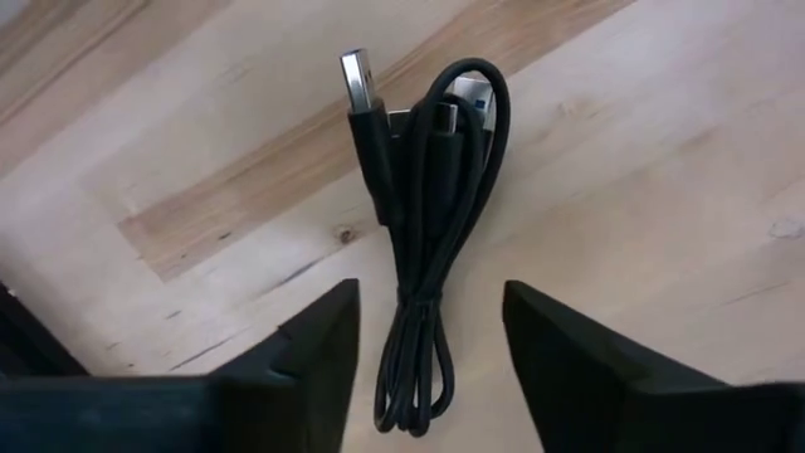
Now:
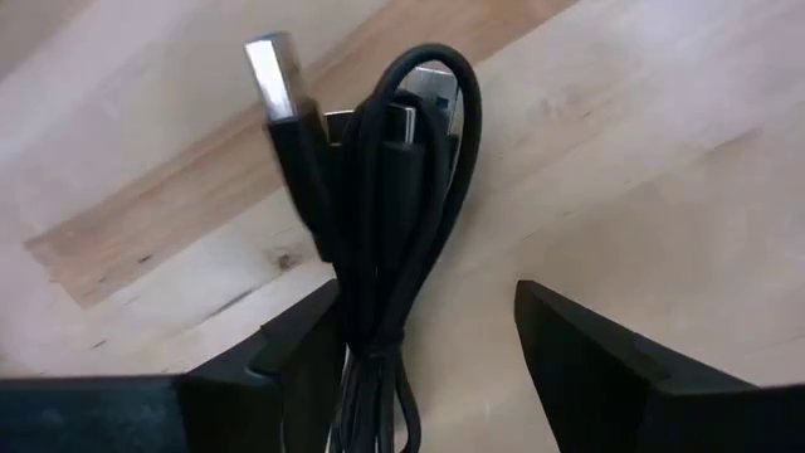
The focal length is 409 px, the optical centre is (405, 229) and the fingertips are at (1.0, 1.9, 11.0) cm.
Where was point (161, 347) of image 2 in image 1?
[231, 316]
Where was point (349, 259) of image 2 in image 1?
[402, 219]
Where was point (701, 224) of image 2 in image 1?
[678, 205]
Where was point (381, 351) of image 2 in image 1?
[425, 301]
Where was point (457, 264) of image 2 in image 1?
[487, 238]
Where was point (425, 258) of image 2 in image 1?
[463, 226]
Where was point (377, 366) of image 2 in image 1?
[421, 313]
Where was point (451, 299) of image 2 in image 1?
[482, 266]
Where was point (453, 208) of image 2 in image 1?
[486, 187]
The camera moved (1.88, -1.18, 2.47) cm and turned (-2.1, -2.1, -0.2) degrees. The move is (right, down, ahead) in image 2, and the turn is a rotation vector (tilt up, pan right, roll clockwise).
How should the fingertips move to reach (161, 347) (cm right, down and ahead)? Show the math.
Same point in image 1: (231, 316)
Lens distortion: small
With the camera's turn undone = (231, 316) rotated by (2.1, 2.1, 0.2) degrees = (249, 299)
Disparity in x = 249 − 161 = 88 px
Pixels from centre = 249 − 405 = -156 px
Depth = (focal length × move right − pixels from centre × move ahead) / disparity = (409 × 1.88 − (-156) × 2.47) / 88 = (768.92 − (-385.32)) / 88 = 1154.24 / 88 = 13.1 cm
Right of the camera = (x − centre x) × depth / focal length = (161 − 405) × 13.1 / 409 = -7.8 cm
Down from the camera = (y − centre y) × depth / focal length = (347 − 229) × 13.1 / 409 = 3.8 cm
Offset = (right, down, depth) − fingertips = (-7.8, 3.8, 13.1) − (1.0, 1.9, 11.0) = (-8.8, 1.9, 2.1) cm
Would closing now pinch that exact spot? no
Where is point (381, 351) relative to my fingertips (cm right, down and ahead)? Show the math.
Same point in image 1: (425, 301)
Lens distortion: small
With the camera's turn undone = (425, 301) rotated by (2.1, 2.1, 0.2) degrees = (440, 286)
Disparity in y = 286 − 351 = -65 px
Pixels from centre = 286 − 229 = 57 px
Depth = (focal length × move down − pixels from centre × move ahead) / disparity = (409 × (-1.18) − 57 × 2.47) / (-65) = (-482.62 − 140.79) / (-65) = -623.41 / (-65) = 9.6 cm
Right of the camera = (x − centre x) × depth / focal length = (381 − 405) × 9.6 / 409 = -0.6 cm
Down from the camera = (y − centre y) × depth / focal length = (351 − 229) × 9.6 / 409 = 2.9 cm
Offset = (right, down, depth) − fingertips = (-0.6, 2.9, 9.6) − (1.0, 1.9, 11.0) = (-1.6, 1.0, -1.4) cm
Would closing now pinch that exact spot? yes
